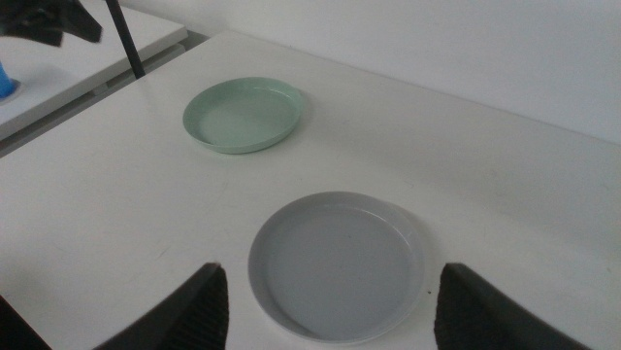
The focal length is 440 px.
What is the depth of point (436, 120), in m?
0.640
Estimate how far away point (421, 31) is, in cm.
67.9
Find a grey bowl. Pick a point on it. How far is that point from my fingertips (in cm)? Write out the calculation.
Where the fingertips would meet: at (335, 292), depth ≈ 11.9 cm
Grey bowl: at (338, 264), depth ≈ 47.3 cm
Forward = object depth - fingertip depth = 47.3 - 11.9 = 35.4 cm
Right of the fingertips ≈ 2.3 cm
Down from the fingertips ≈ 6.5 cm
Distance = √(forward² + right² + down²) = √(35.4² + 2.3² + 6.5²) = 36.1 cm
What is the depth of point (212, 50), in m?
0.859
